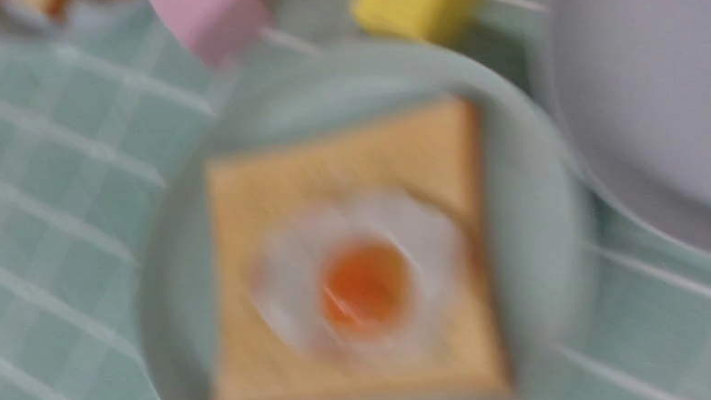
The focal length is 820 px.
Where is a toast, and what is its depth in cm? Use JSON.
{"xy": [411, 153], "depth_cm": 31.1}
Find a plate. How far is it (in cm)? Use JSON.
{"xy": [370, 78], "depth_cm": 33.1}
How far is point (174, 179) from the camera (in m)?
0.37
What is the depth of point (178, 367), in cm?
36.4
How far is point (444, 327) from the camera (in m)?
0.30
